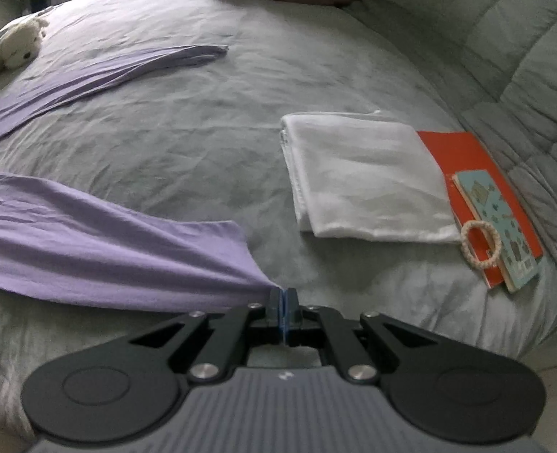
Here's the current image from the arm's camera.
> What's the z-distance of point (342, 354) from the camera? In mm, please. Tell me briefly.
64 millimeters from the camera.
> How far into the scene is point (282, 105), counting from the camera? In mm, please. Answer in a sentence.
Its depth is about 313 millimeters.
> Please tell me the depth of point (294, 119) as seen from the camera. In mm, please. Answer in a sentence.
I'd say 262 millimeters.
> Estimate the true distance between point (294, 2) and point (510, 260). In mm, please. Tell me briefly.
~903 millimeters
> camera to point (172, 165) distance pls
In mm, please. Answer in a sentence.
Point (172, 165) sits about 237 millimeters away.
> Does point (294, 2) or point (501, 343) sit farther from the camera? Answer in a sentence.
Point (294, 2) lies farther out.
> Checking: how far is point (294, 119) from point (282, 105)? In mm, please. Tell me briefly.
Somewhere around 66 millimeters.
